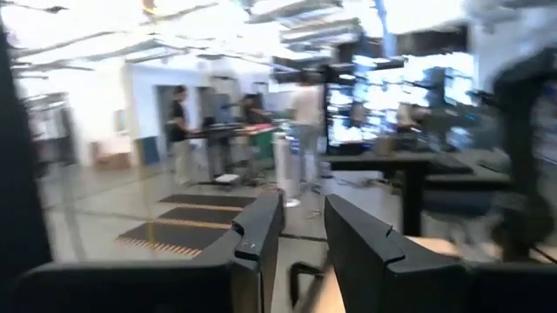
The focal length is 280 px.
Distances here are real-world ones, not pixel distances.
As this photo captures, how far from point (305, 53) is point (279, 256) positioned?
365.7cm

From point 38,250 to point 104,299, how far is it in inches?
51.31

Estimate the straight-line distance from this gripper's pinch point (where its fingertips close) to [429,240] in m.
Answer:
0.728

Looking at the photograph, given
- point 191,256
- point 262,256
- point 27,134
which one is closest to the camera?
point 262,256

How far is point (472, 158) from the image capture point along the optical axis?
1.241 m

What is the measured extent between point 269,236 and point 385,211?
3.023 m

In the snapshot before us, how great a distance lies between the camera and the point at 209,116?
12.911 ft

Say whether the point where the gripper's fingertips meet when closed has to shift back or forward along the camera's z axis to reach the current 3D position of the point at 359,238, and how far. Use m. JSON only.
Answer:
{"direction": "back", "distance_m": 0.037}

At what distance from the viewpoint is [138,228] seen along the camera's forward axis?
115.03 inches

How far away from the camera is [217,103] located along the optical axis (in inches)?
155.64

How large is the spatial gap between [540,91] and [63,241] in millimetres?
3542

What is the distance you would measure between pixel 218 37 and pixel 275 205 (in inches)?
204.25

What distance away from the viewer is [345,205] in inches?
3.60

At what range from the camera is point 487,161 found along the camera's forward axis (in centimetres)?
119.4

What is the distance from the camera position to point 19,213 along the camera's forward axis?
931 mm

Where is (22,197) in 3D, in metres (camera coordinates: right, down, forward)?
(-0.869, 0.129, 0.938)

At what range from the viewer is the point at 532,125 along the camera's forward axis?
497mm

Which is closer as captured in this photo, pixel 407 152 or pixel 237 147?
pixel 407 152

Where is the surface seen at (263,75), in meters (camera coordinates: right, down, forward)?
(-0.307, -1.473, 4.933)

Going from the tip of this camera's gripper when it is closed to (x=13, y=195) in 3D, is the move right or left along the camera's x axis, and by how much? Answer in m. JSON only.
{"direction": "left", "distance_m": 0.885}

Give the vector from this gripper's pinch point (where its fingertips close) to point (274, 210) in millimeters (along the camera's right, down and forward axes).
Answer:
(-12, -3, -21)

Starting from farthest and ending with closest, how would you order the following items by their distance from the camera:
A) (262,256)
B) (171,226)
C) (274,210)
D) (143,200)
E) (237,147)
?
(237,147), (143,200), (171,226), (274,210), (262,256)

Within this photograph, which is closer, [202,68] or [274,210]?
[274,210]

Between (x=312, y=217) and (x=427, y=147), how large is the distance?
187.1cm

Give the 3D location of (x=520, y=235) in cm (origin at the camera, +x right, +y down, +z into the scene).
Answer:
(43.7, 13.9, 50.9)

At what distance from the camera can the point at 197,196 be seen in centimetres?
377.7

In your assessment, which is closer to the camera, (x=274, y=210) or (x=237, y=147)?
(x=274, y=210)
